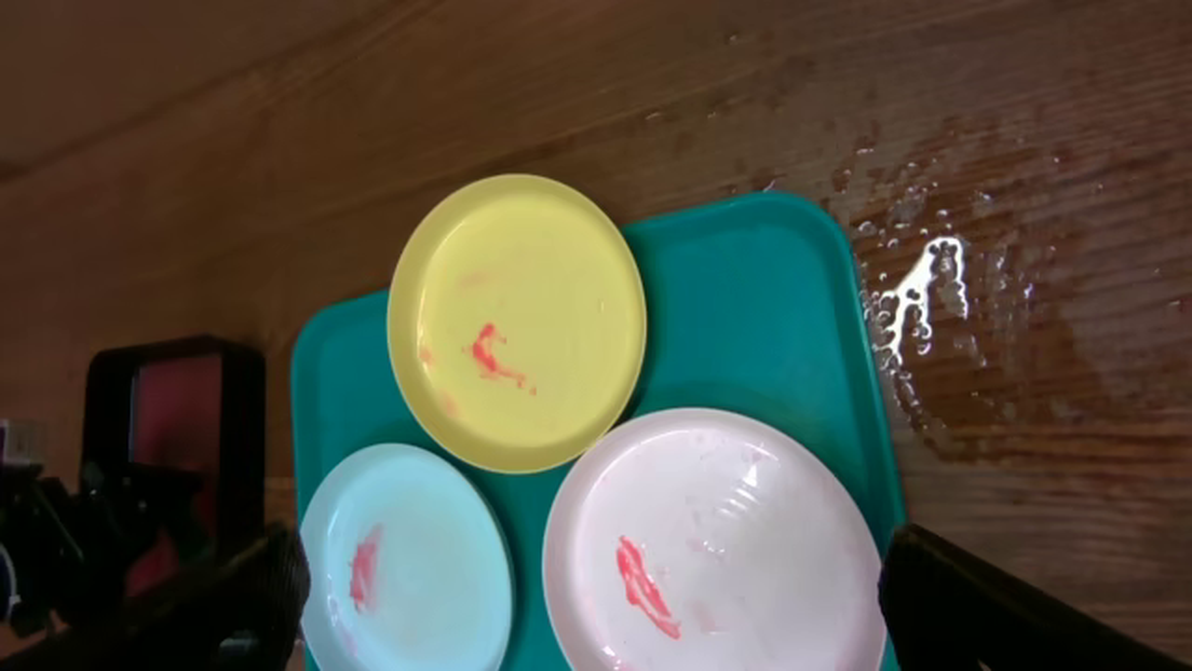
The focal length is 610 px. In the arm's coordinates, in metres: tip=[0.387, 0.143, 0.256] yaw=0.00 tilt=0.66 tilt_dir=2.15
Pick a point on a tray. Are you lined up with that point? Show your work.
Tray: pixel (758, 342)
Going straight down, the gripper lands at: (772, 446)
Error right in the picture ≈ -0.008 m
Error up in the picture ≈ 0.057 m
Picture right, in the arm's axes = (cos(yaw), sin(yaw)) = (cos(0.00), sin(0.00)) = (1.000, 0.000)
Picture up, in the arm's axes = (-sin(yaw), cos(yaw)) = (0.000, 1.000)
Move = error right * picture right + error up * picture up = -0.008 * (1.000, 0.000) + 0.057 * (0.000, 1.000) = (-0.008, 0.057) m
New position = tip + move = (0.387, 0.143) + (-0.008, 0.057) = (0.379, 0.200) m
Distance to move = sqrt((-0.008)^2 + 0.057^2) = 0.058 m
Lined up (within 0.02 m)? 0.058 >= 0.02, so no
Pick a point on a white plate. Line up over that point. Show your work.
White plate: pixel (697, 494)
Going straight down, the gripper lands at: (772, 446)
Error right in the picture ≈ -0.043 m
Error up in the picture ≈ -0.030 m
Picture right, in the arm's axes = (cos(yaw), sin(yaw)) = (cos(0.00), sin(0.00)) = (1.000, 0.000)
Picture up, in the arm's axes = (-sin(yaw), cos(yaw)) = (0.000, 1.000)
Move = error right * picture right + error up * picture up = -0.043 * (1.000, 0.000) + (-0.030) * (0.000, 1.000) = (-0.043, -0.030) m
New position = tip + move = (0.387, 0.143) + (-0.043, -0.030) = (0.344, 0.113) m
Distance to move = sqrt((-0.043)^2 + (-0.030)^2) = 0.052 m
Already lined up (within 0.02 m)? 0.052 >= 0.02, so no
